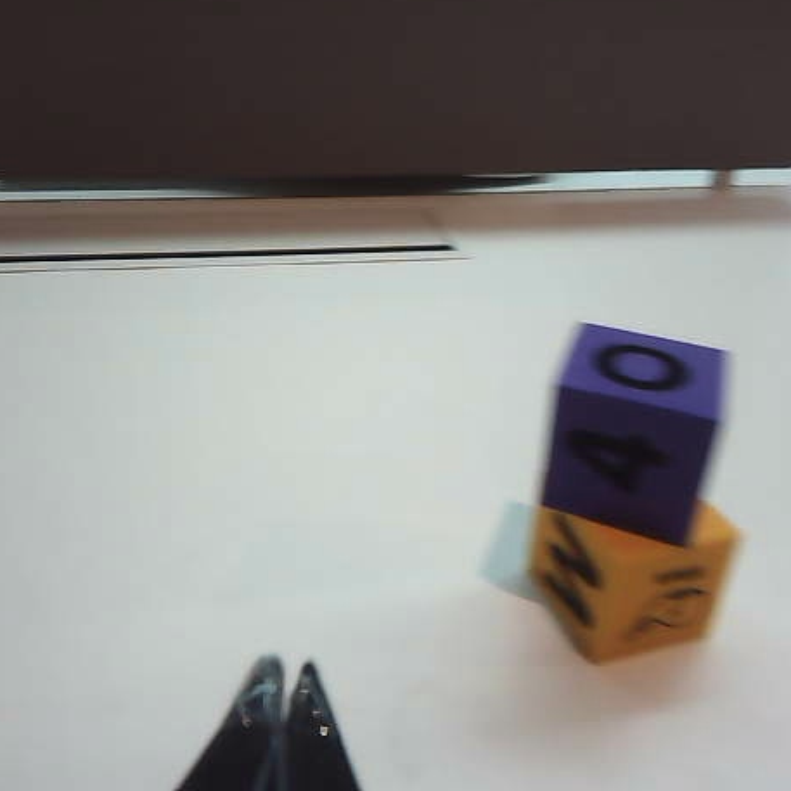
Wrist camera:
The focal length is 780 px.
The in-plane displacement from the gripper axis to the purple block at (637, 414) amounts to 9.4cm to the right and 5.2cm down.
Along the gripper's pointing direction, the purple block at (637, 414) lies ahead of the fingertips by 14.9cm.
